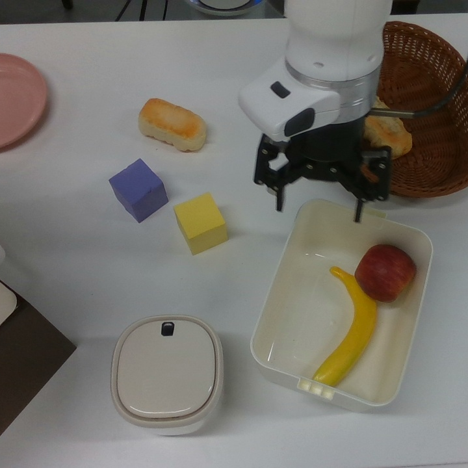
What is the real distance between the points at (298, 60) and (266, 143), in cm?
13.1
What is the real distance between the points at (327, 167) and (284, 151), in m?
0.049
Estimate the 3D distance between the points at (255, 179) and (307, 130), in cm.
11.5
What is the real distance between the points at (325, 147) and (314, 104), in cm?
6.9
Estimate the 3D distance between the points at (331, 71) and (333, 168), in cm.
13.8
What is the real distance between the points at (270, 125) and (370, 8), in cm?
12.2
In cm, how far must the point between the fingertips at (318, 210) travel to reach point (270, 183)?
7.1
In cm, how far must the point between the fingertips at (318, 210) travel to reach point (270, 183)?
7.1
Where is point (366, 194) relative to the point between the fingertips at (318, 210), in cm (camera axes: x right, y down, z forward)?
4.9, -1.7, -5.1
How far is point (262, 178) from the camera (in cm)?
64.6
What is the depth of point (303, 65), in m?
0.492
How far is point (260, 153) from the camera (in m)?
0.616
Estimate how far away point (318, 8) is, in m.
0.443
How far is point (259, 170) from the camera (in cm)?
63.7
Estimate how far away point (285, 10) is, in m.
0.506
